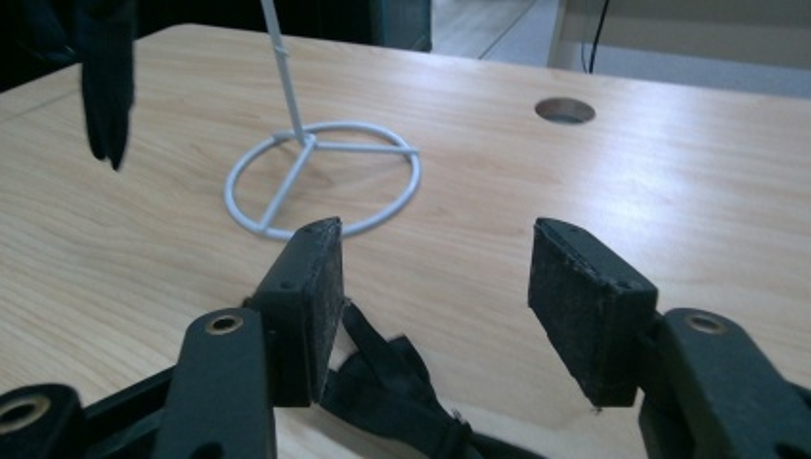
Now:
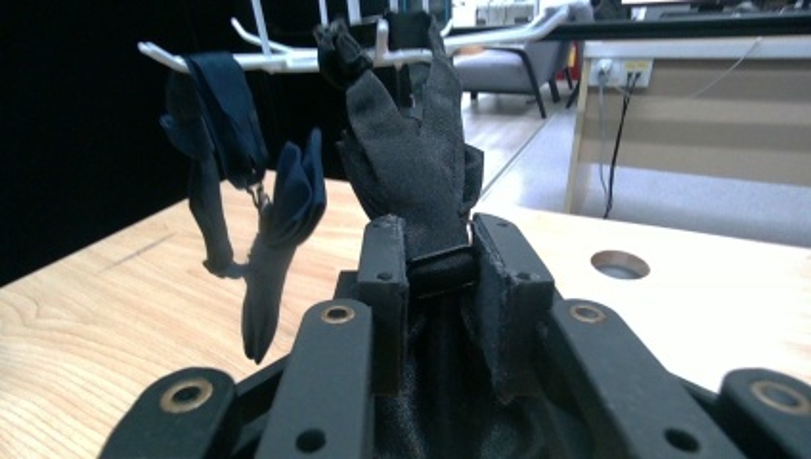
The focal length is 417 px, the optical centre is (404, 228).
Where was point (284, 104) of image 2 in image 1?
out of view
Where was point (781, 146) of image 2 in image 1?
[774, 19]
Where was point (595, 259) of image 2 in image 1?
[541, 107]
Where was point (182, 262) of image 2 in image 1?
hidden
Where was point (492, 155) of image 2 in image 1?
[474, 38]
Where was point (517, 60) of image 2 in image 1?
out of view
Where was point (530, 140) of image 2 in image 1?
[515, 22]
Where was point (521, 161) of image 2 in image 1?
[503, 45]
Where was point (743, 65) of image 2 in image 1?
out of view
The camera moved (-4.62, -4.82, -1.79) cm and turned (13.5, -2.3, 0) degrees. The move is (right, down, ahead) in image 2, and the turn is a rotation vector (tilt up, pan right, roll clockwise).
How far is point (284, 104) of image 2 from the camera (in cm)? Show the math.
Match in image 1: out of view, so can't triangulate
Estimated depth ≈ 136.5 cm
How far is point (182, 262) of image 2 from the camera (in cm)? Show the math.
Match in image 1: hidden, so can't triangulate
Estimated depth ≈ 43.2 cm
